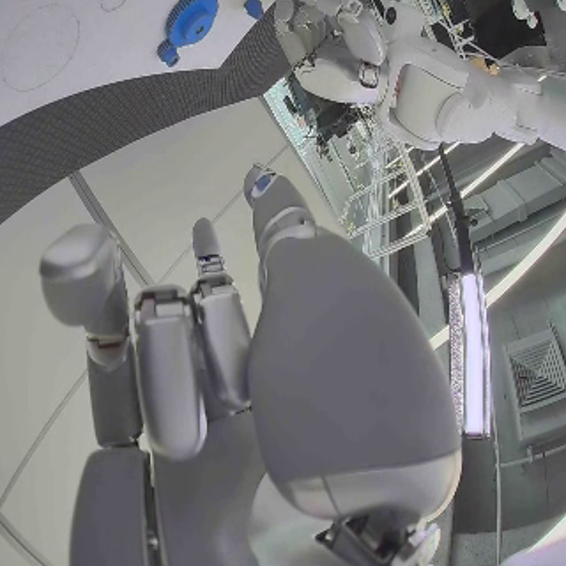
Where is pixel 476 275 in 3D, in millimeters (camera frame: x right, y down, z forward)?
(557, -12, 558)

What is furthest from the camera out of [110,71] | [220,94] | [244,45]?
[220,94]

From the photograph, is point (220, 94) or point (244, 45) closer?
point (244, 45)

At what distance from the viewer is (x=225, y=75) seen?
1.292 ft

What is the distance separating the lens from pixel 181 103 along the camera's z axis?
367 millimetres

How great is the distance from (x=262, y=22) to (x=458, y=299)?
28.31 inches

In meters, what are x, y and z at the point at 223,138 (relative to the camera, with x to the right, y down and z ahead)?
(-0.321, -0.627, 1.183)

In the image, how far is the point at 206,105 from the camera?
0.462m

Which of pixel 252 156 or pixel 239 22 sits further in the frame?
pixel 252 156

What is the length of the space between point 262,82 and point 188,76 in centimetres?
37.4

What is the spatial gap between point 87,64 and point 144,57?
0.074 meters

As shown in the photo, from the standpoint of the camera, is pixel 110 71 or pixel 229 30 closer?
pixel 110 71

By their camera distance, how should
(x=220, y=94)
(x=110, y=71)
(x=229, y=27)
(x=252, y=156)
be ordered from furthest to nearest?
(x=252, y=156) > (x=220, y=94) > (x=229, y=27) > (x=110, y=71)

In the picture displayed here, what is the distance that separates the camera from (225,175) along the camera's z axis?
1214 mm

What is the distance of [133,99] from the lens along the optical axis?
24.5cm

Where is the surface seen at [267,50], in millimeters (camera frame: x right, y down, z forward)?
(-29, -394, 412)

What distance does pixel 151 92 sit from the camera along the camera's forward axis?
26.4 centimetres

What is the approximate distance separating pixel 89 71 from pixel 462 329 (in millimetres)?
837

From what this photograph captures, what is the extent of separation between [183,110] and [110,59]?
0.882 feet

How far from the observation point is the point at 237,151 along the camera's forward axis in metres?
1.251

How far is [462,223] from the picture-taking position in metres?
0.633

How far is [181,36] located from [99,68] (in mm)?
88

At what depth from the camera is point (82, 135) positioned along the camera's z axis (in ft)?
0.680
